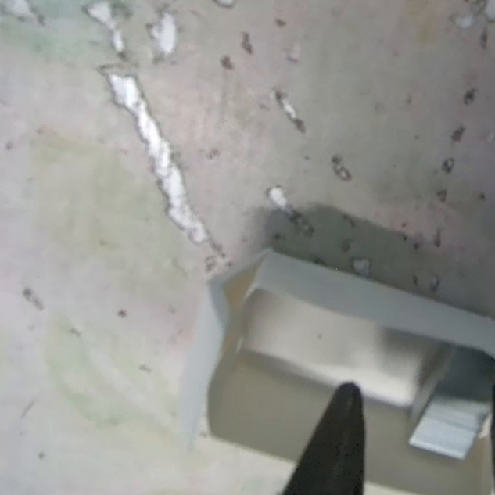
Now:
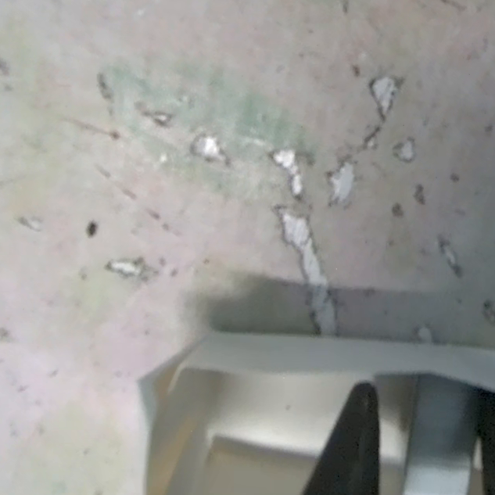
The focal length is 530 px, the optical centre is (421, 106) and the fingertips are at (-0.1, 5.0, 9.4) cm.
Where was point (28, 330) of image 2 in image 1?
out of view
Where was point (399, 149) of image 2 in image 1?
out of view
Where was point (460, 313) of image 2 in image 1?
[310, 171]
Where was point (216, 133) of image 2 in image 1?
out of view
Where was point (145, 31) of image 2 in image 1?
out of view
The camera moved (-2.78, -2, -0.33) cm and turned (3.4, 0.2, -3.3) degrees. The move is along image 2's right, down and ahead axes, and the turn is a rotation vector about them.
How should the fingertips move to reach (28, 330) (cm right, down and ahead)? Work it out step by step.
Same point in image 1: out of view, so can't triangulate
Depth ≈ 9.7 cm
Right of the camera ≈ -7.2 cm
Down from the camera ≈ 3.8 cm
Offset = (right, down, depth) - fingertips = (-7.2, 3.8, 9.7) - (-0.1, 5.0, 9.4) = (-7.1, -1.2, 0.3) cm
Would the fingertips close on that exact spot? no
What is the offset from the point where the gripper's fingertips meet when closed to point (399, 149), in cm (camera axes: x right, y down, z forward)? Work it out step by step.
Same point in image 1: out of view, so can't triangulate
Depth ≈ 8.8 cm
Right of the camera = (x - centre x) · depth / focal length = (399 - 421) · 8.8 / 530 = -0.4 cm
Down from the camera = (y - centre y) · depth / focal length = (149 - 106) · 8.8 / 530 = 0.7 cm
Offset = (right, down, depth) - fingertips = (-0.4, 0.7, 8.8) - (-0.1, 5.0, 9.4) = (-0.3, -4.3, -0.6) cm
Would the fingertips close on that exact spot? no
